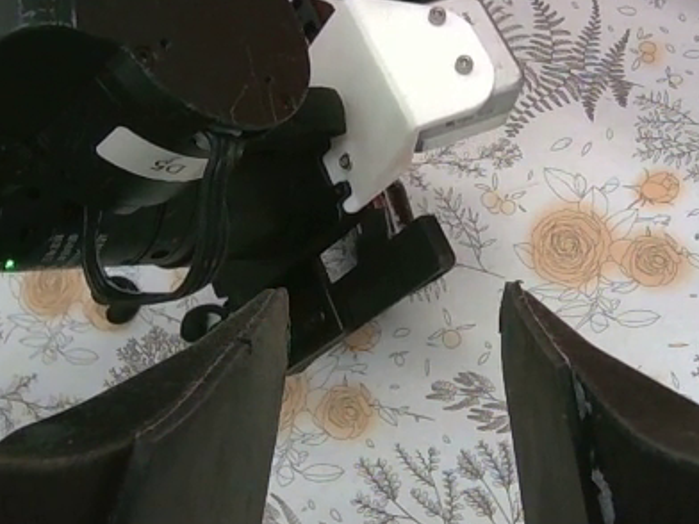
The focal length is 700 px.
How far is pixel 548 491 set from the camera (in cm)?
10.3

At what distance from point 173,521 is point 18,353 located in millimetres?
368

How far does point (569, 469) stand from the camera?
3.53 inches

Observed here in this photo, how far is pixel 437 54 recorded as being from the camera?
0.214 metres

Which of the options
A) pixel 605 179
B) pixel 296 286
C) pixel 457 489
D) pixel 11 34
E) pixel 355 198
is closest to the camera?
pixel 11 34

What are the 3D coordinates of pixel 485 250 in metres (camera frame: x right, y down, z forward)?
(0.072, -0.006, 0.364)

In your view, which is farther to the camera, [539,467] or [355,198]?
[355,198]

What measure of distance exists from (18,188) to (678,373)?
290mm

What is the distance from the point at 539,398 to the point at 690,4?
35.4 centimetres

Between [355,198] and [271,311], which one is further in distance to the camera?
[355,198]

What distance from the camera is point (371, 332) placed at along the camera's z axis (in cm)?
36.6

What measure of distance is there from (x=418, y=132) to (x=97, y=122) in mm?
94

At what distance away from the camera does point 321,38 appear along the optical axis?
233mm

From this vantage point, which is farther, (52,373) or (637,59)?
(52,373)

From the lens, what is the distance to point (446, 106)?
0.211 metres

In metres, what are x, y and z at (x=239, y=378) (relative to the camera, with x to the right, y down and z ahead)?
(-0.016, 0.017, 0.108)

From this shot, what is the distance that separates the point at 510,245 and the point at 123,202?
225 millimetres

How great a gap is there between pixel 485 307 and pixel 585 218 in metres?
0.070

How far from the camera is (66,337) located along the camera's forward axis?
0.404 meters

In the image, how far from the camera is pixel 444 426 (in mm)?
345

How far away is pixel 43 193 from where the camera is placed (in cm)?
18.6

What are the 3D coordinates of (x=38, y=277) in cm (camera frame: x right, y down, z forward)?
(-17.9, 0.8, 41.8)

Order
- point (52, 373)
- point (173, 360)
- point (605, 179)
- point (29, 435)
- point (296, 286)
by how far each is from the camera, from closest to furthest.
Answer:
point (29, 435)
point (173, 360)
point (296, 286)
point (605, 179)
point (52, 373)
